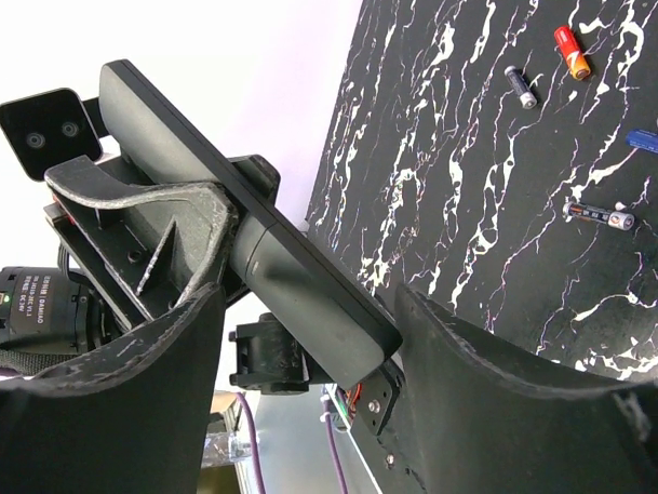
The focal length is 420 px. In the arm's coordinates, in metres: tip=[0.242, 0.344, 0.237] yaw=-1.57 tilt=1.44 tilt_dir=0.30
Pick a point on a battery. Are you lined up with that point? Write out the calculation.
Battery: at (616, 218)
Going straight down, the gripper lands at: (311, 294)
Error right in the picture ≈ -0.008 m, ignoring height (the point only appears right of the landing spot because of the viewpoint)
Error up in the picture ≈ 0.068 m
Picture right, in the arm's axes = (cos(yaw), sin(yaw)) = (cos(-1.57), sin(-1.57)) = (0.001, -1.000)
Picture up, in the arm's axes = (-sin(yaw), cos(yaw)) = (1.000, 0.001)
Move = error right * picture right + error up * picture up = -0.008 * (0.001, -1.000) + 0.068 * (1.000, 0.001) = (0.068, 0.008) m
Target = tip + move = (0.242, 0.344) + (0.068, 0.008) = (0.310, 0.352) m
Length of the move = sqrt(0.068^2 + 0.008^2) = 0.068 m
Lined up (within 0.02 m)? 0.068 >= 0.02, so no
